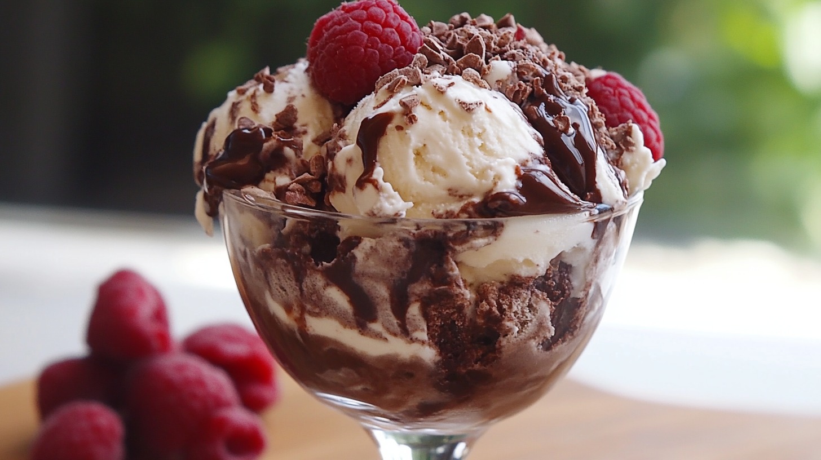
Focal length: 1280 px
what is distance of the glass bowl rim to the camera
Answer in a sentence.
It's roughly 27.5 cm from the lens.
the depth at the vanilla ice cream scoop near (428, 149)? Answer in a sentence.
I'd estimate 28.9 cm.
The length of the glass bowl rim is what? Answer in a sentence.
I make the glass bowl rim about 9.2 cm.
